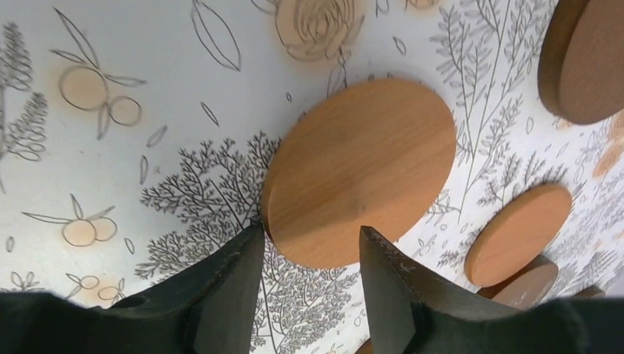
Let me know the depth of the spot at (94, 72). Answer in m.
0.095 m
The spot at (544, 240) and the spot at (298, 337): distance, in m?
0.198 m
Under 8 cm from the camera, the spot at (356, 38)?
no
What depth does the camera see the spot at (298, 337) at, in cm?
21.1 cm
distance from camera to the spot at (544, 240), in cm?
27.5 cm
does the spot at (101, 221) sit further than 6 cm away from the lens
yes
